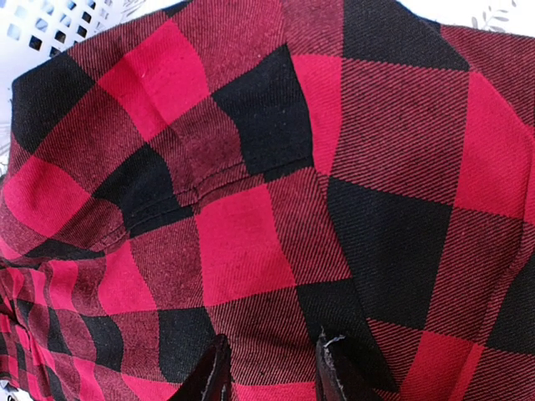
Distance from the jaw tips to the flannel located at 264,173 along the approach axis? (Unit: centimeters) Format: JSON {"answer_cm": 3.1}
